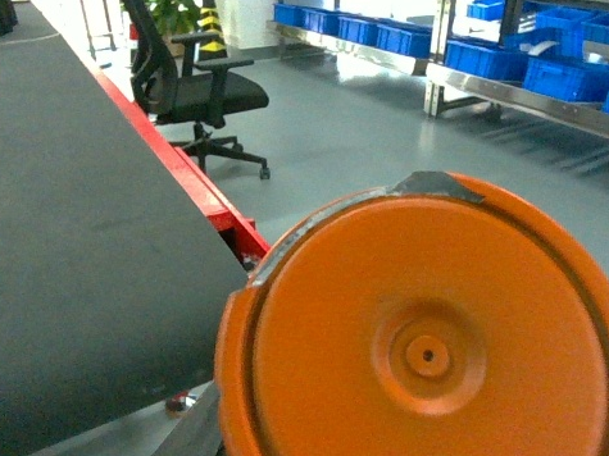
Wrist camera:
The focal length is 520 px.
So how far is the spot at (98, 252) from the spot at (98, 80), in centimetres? 70.5
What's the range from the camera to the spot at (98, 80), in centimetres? 110.2
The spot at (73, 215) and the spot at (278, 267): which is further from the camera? spot at (73, 215)
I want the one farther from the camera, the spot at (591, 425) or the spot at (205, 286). spot at (205, 286)
